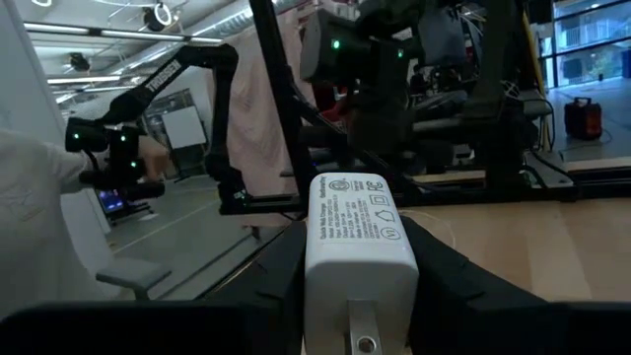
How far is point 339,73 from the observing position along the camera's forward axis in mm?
360

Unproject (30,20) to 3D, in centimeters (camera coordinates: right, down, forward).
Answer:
(-312.2, -171.9, 341.7)

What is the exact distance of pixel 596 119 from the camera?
10.416ft

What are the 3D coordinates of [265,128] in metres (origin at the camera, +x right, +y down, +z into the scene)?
(-0.393, -0.374, 2.363)

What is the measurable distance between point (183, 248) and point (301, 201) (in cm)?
258.9

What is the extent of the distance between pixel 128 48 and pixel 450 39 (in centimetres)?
501.6

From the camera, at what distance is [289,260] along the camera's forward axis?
0.246 ft

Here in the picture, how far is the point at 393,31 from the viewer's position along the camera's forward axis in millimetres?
363

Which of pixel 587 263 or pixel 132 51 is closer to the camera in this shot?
pixel 587 263

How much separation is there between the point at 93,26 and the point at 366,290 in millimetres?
4998

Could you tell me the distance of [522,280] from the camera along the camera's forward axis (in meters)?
0.307

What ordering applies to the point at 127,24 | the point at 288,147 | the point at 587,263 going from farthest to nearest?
the point at 127,24 > the point at 288,147 > the point at 587,263

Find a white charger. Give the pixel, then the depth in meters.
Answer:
(356, 237), 0.082 meters

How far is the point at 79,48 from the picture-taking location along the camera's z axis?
4.394 m

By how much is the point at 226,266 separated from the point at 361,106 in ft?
7.554

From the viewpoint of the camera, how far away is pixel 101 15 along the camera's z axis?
12.557 feet

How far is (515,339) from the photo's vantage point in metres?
0.048

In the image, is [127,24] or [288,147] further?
[127,24]
